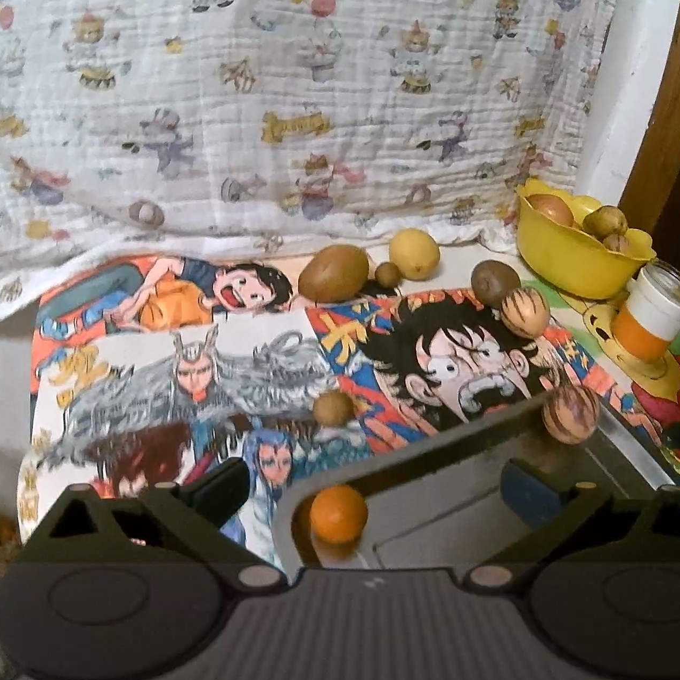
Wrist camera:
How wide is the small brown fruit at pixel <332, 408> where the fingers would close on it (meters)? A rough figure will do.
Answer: Roughly 0.03 m
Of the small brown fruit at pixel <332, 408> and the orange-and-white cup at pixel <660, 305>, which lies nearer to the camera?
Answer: The small brown fruit
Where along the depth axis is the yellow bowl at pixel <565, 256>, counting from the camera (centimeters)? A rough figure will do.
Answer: Roughly 43 cm
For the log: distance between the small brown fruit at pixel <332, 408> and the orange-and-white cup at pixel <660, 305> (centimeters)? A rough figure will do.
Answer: Roughly 37 cm
